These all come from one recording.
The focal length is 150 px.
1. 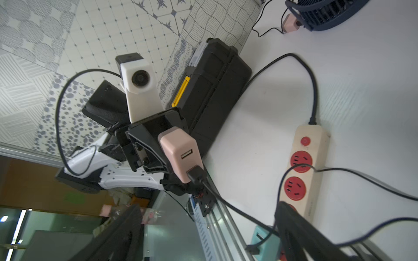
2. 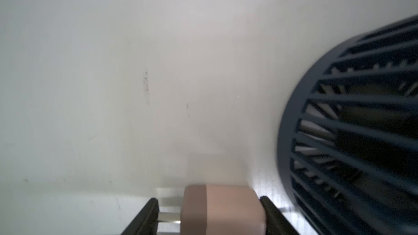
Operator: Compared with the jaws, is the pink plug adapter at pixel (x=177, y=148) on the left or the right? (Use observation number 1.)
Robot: Left.
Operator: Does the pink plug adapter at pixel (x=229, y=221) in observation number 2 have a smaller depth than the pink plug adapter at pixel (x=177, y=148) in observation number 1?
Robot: Yes.
